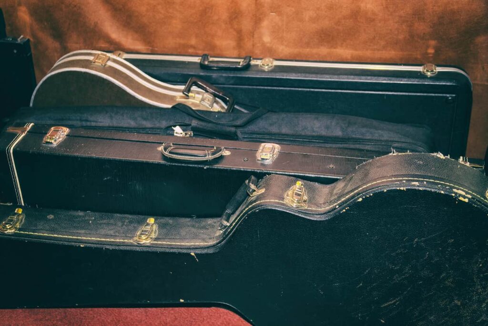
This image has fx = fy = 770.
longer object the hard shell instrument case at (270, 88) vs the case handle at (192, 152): the hard shell instrument case
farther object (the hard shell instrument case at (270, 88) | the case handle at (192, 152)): the hard shell instrument case
